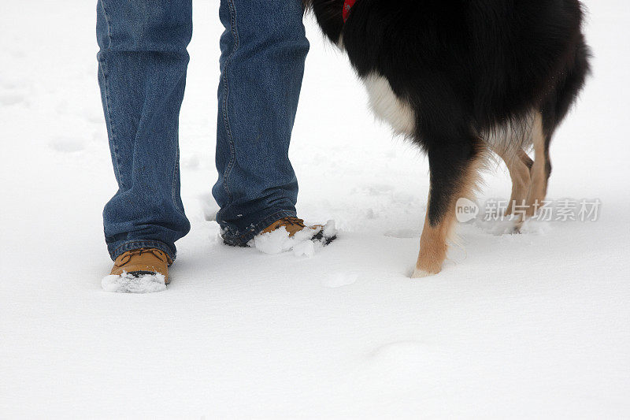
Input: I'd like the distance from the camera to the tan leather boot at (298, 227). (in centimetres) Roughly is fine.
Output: 128 cm
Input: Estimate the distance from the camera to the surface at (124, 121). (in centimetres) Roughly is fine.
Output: 115 cm
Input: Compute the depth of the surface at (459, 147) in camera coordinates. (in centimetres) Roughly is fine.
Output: 110 cm
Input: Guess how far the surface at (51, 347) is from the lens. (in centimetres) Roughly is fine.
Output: 92 cm
